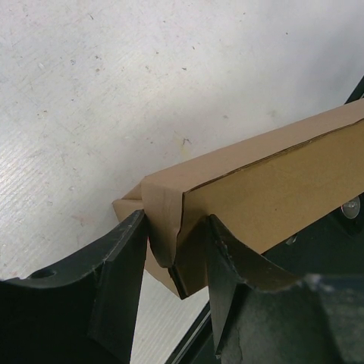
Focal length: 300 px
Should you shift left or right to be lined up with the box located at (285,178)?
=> right
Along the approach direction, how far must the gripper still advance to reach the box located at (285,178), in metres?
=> about 0.028 metres
